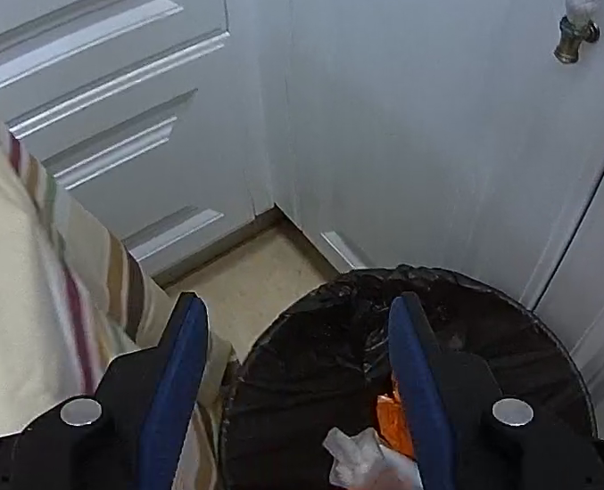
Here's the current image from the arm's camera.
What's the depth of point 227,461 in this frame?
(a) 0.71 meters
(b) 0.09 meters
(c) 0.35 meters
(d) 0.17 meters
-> c
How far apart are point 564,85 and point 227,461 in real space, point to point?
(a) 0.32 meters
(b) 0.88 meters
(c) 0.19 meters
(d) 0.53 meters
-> a
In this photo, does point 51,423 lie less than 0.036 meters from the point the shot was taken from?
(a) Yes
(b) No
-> b
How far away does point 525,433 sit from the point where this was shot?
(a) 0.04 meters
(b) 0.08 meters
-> b
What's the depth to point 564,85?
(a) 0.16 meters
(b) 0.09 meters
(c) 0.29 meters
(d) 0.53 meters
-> c
